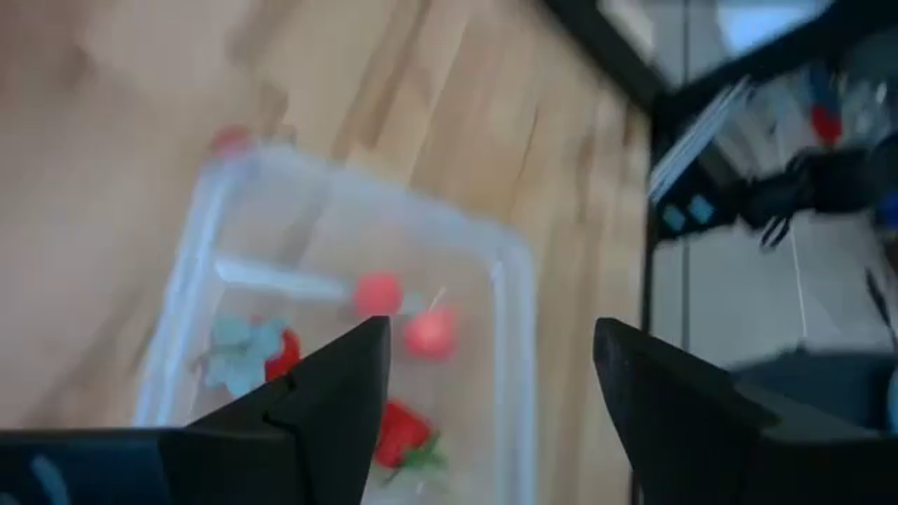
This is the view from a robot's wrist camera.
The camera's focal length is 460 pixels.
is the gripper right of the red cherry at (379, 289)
yes

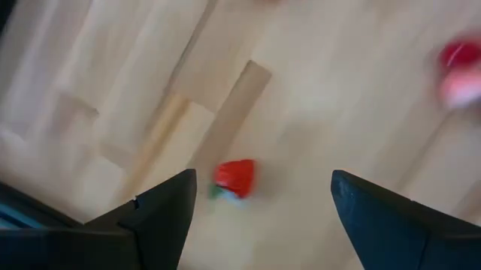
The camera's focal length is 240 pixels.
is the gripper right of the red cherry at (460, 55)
no

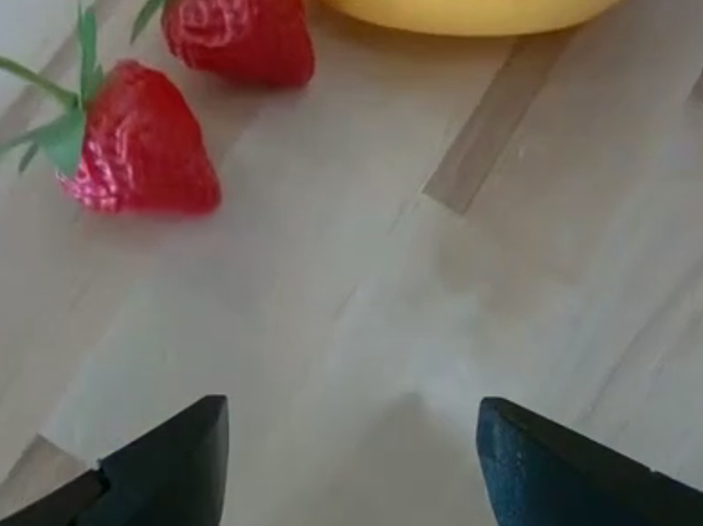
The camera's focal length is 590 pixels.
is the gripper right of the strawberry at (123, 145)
yes

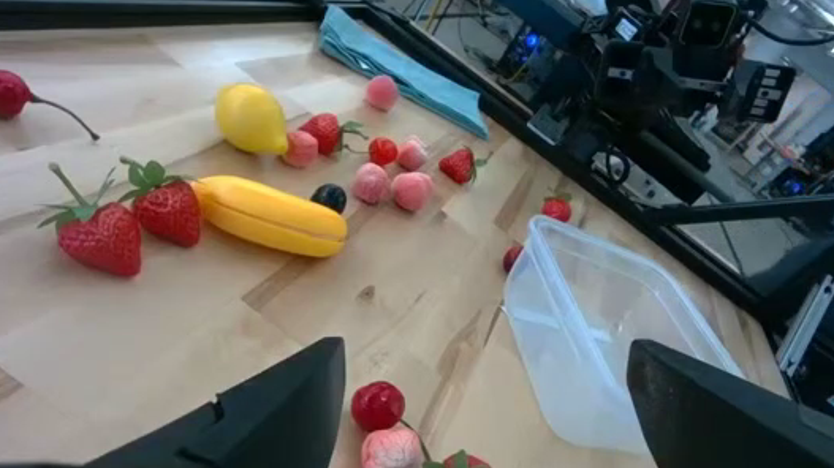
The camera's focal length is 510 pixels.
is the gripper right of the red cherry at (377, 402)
yes

